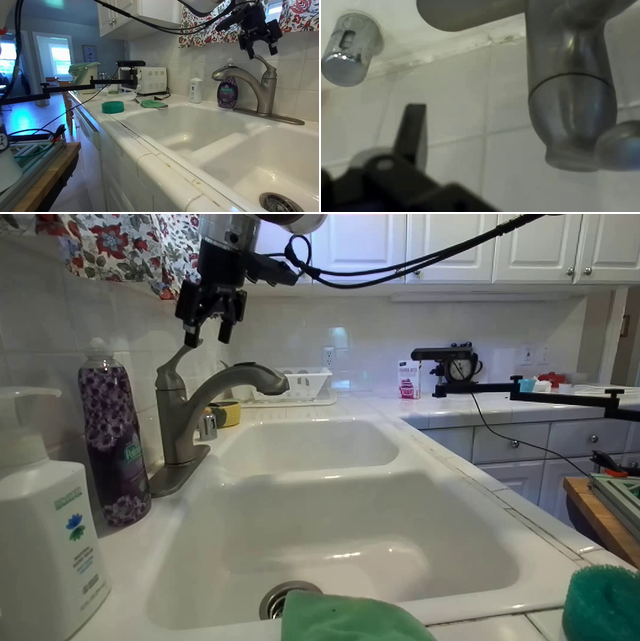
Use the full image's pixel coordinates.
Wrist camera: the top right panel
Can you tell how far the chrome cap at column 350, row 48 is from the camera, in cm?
38.9 centimetres

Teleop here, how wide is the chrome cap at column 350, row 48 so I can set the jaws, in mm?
41 millimetres

